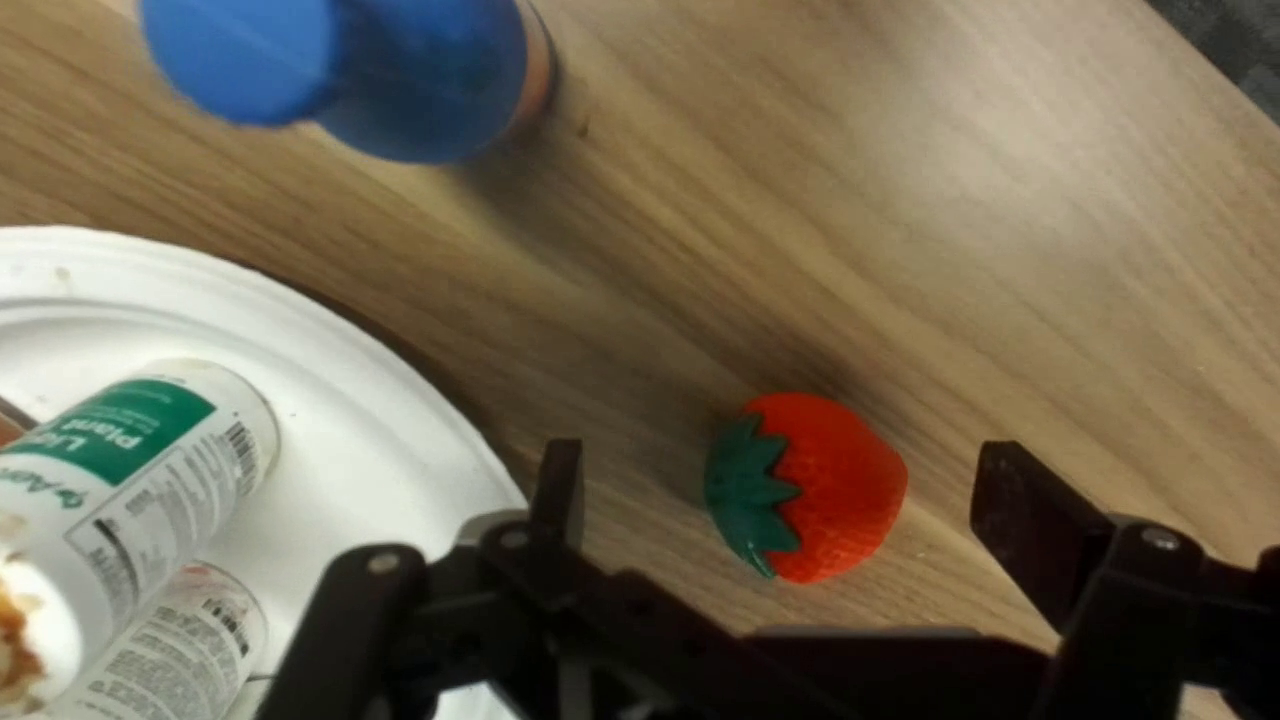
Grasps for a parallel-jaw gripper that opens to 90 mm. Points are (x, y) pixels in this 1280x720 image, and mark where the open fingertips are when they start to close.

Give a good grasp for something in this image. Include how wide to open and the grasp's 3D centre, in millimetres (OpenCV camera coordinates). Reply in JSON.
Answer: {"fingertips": [[666, 506], [926, 401]], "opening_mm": 70, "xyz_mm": [38, 23, 185]}

